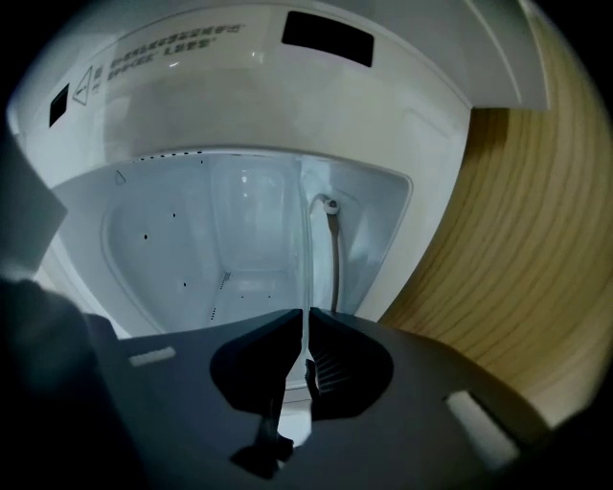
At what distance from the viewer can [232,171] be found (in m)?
0.23

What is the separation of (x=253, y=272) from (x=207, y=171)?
9.60 inches

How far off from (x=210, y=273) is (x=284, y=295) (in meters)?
0.17

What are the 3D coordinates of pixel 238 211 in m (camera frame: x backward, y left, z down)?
(-0.272, 0.133, -0.061)

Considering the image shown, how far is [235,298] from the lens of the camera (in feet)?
0.94

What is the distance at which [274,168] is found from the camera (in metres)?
0.23

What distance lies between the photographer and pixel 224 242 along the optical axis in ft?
0.98

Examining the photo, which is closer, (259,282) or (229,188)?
(229,188)

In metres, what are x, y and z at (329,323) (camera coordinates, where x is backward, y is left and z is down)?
(-0.079, -0.015, 0.050)

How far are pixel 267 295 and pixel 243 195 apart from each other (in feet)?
0.72

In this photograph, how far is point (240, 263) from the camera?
332 mm

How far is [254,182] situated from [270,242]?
129 millimetres

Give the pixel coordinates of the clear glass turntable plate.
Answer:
(306, 257)

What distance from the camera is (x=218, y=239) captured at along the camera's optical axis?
0.29 metres

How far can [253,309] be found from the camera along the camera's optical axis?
0.28 m

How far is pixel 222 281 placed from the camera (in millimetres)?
296
